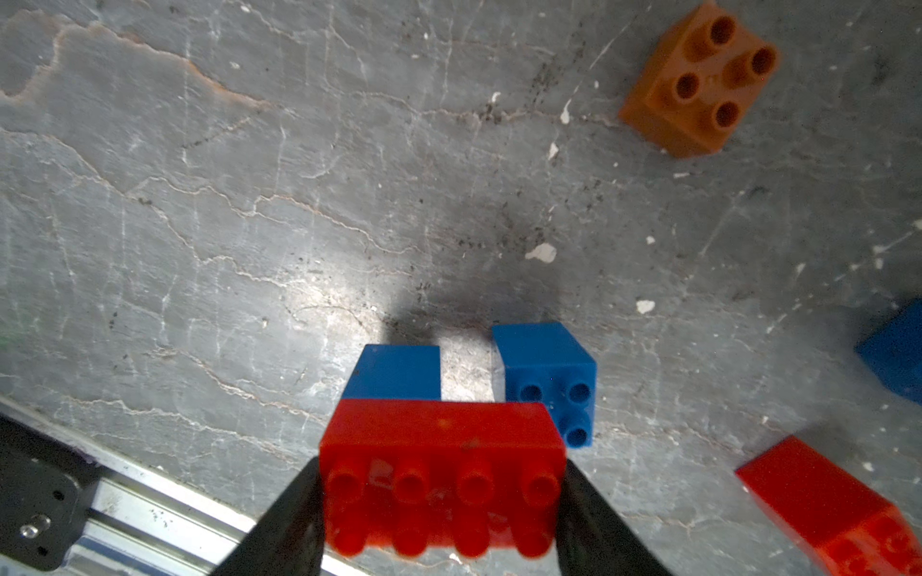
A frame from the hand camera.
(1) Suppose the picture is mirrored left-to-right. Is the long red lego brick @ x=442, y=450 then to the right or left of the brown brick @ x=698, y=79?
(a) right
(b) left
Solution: a
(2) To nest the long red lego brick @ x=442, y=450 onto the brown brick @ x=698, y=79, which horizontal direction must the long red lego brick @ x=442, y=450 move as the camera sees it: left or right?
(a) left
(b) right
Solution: b
